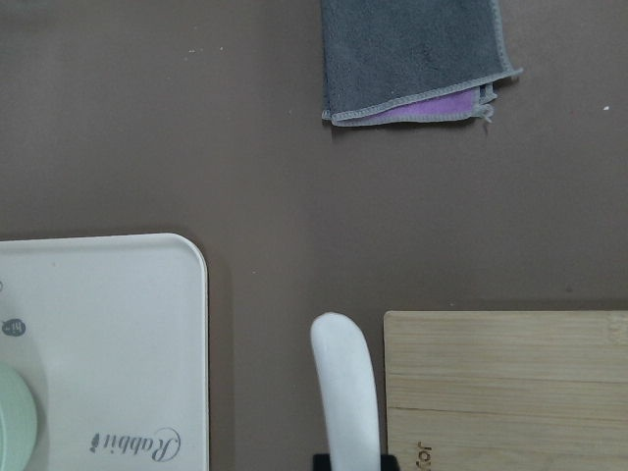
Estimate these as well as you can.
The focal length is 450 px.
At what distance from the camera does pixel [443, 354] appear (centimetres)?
about 30 cm
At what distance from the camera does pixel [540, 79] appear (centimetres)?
about 31 cm
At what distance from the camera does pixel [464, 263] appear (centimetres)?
about 32 cm
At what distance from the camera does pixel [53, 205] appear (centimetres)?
about 42 cm
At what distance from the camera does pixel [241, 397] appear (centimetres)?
about 36 cm
